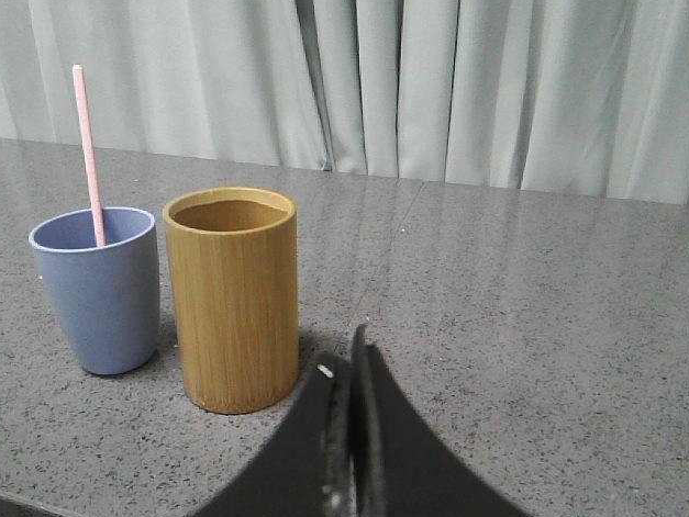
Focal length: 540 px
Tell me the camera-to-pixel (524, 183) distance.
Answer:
78.5 cm
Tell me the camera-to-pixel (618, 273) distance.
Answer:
54.7 cm
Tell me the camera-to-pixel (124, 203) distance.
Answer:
71.3 cm
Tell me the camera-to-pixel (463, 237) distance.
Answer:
62.5 cm
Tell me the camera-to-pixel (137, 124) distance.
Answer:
92.3 cm
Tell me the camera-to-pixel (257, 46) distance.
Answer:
81.3 cm
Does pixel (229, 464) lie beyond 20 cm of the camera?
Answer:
Yes
